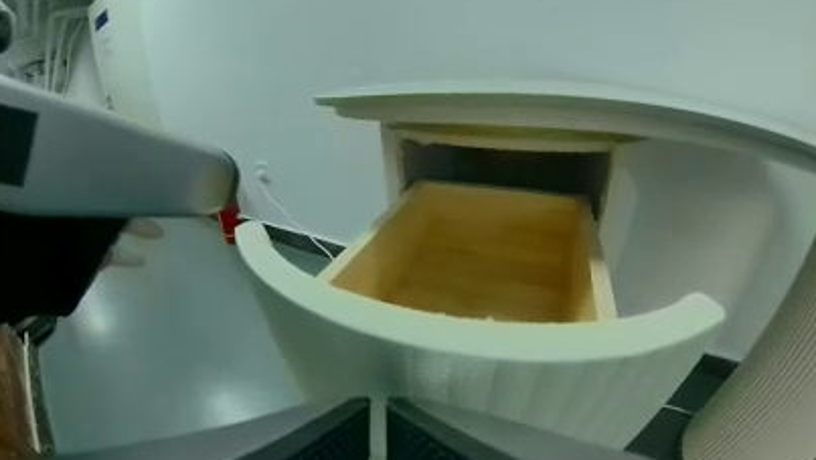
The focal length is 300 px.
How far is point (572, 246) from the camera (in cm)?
33.1
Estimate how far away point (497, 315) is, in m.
0.33
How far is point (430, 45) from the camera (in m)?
0.74
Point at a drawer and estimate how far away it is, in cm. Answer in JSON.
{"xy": [468, 252], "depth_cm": 43.1}
